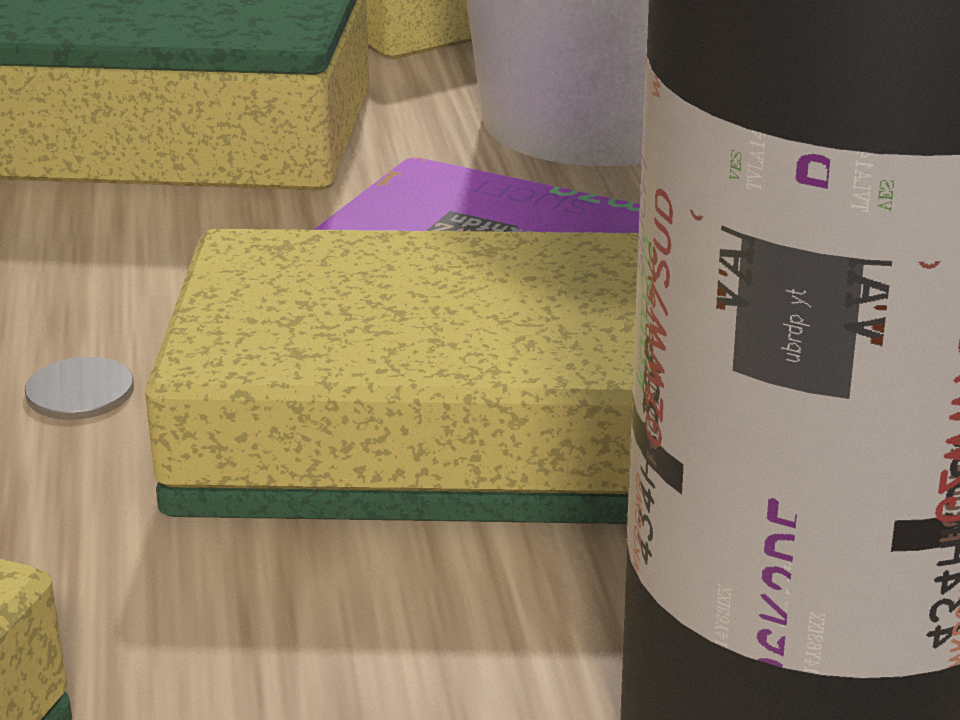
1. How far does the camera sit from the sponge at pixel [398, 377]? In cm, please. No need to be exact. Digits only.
34
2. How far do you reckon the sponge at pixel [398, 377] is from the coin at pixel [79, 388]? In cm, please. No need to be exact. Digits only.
8
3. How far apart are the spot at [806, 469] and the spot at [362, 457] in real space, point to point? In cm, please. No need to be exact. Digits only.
12
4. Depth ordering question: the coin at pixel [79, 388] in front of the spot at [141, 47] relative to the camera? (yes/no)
yes
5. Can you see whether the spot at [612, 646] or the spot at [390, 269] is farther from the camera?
spot at [390, 269]
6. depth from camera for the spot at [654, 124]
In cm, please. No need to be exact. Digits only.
24
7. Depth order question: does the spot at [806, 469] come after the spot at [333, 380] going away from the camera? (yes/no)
no
